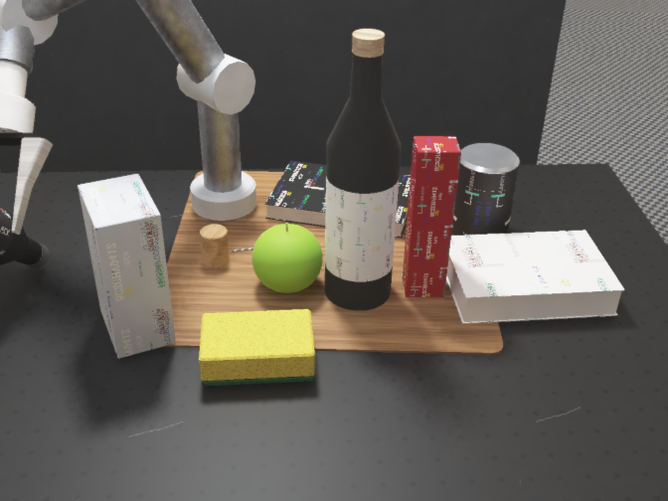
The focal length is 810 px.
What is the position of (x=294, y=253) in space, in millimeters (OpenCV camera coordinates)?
(-43, 4, 880)

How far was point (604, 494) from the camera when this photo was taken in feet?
2.30

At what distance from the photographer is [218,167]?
1.02 metres

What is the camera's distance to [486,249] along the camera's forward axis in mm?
942

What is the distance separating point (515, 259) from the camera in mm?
925

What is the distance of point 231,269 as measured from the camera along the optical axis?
0.96m

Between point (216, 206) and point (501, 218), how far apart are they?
35.6cm

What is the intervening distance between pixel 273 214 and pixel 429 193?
0.27 m

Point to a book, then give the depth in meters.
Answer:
[530,277], 0.897 meters

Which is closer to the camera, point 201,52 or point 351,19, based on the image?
point 201,52

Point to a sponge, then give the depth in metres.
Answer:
(256,347), 0.793 metres

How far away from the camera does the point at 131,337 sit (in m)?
0.82

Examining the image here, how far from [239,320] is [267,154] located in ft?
2.44

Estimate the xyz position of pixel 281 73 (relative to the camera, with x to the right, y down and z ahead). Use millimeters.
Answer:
(-92, -314, 1439)

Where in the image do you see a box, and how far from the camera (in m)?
(128,263), 0.774 m

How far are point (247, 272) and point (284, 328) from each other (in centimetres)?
15.7

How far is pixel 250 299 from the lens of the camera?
914mm

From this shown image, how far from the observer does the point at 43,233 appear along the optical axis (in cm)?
102.4

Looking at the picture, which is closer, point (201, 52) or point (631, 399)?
point (631, 399)
